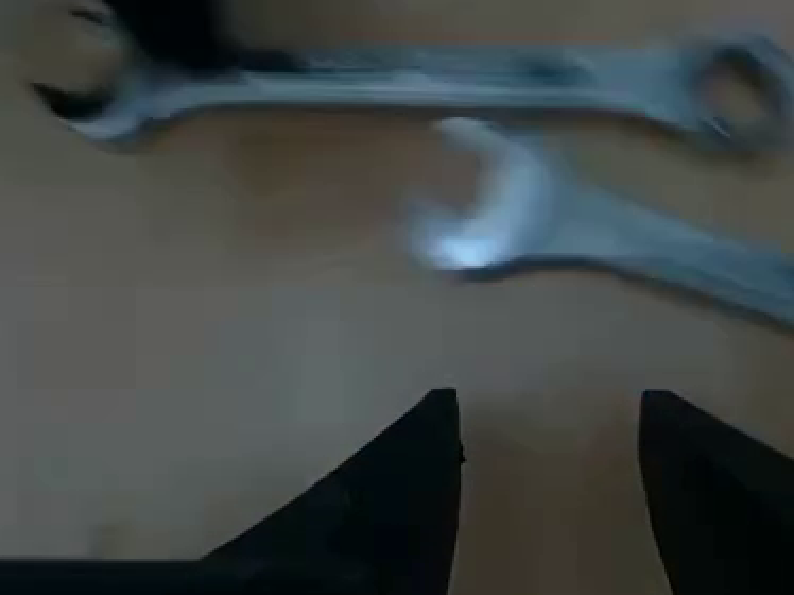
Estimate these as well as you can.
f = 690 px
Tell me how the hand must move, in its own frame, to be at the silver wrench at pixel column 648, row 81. Right: 2.2 centimetres, up: 4.8 centimetres, forward: 4.4 centimetres.
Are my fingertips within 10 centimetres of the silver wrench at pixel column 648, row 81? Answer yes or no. Yes.
